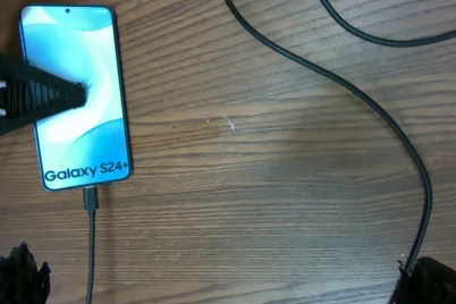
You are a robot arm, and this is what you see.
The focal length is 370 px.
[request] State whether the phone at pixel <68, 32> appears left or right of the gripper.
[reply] Easy: left.
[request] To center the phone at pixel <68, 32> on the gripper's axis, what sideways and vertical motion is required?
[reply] Move 14.6 cm left and 2.4 cm up.
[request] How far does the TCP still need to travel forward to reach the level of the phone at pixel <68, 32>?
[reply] 26.0 cm.
